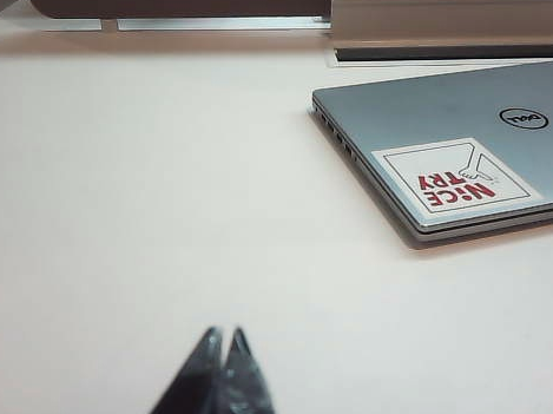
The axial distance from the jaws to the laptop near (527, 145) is 32.6 centimetres.
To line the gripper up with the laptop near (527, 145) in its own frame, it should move 21.5 centimetres to the right and 14.6 centimetres down.
